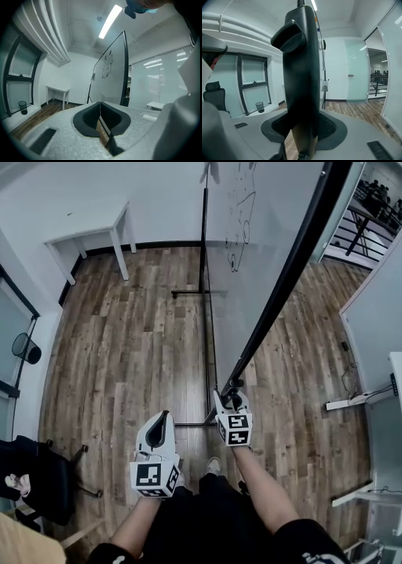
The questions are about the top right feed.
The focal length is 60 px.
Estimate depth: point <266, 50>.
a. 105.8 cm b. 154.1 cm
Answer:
b. 154.1 cm
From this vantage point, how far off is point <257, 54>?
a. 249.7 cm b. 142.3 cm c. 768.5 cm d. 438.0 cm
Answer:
b. 142.3 cm
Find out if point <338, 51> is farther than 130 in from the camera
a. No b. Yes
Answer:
a. No
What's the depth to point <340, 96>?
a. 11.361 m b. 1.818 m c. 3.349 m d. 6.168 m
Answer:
b. 1.818 m
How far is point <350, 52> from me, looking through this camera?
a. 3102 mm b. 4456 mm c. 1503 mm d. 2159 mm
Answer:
c. 1503 mm
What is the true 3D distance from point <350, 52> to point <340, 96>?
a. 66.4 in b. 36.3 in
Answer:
a. 66.4 in
